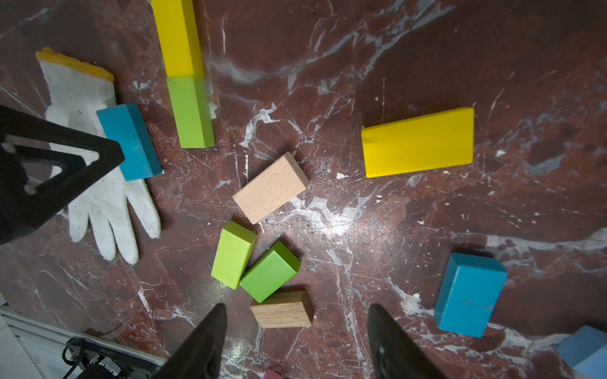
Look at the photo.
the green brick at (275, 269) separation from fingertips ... 4.0 inches.
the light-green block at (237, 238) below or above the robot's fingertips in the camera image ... Above.
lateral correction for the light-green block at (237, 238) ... Left.
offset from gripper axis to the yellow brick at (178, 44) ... Left: 3.3 inches, up: 4.2 inches.
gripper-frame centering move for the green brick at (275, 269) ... Left: 0.8 inches, down: 2.3 inches.
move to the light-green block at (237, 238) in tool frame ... Left: 2.2 inches, down: 1.4 inches, forward: 3.6 inches.
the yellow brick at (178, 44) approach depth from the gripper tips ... 4.5 inches.
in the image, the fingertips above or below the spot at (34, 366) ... Above.
